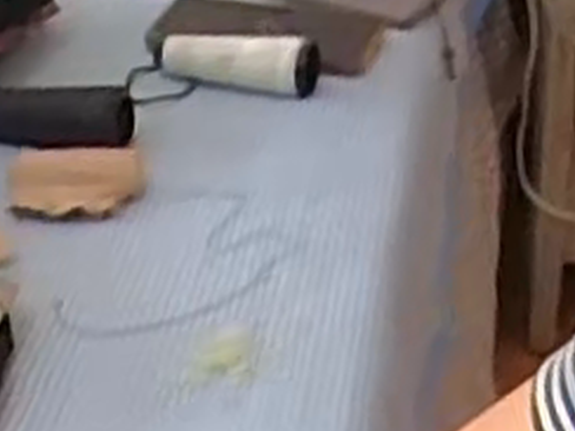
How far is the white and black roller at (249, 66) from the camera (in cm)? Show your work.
Endpoints: (159, 64), (319, 67)
True span ≈ 10.9 cm
Apparent span = √((319 - 159)² + (67 - 64)²) = 160 px
Focal length ≈ 1370 px
Distance from the camera = focal length · true span / apparent span = 1370 · 10.9 / 160 = 93.3 cm
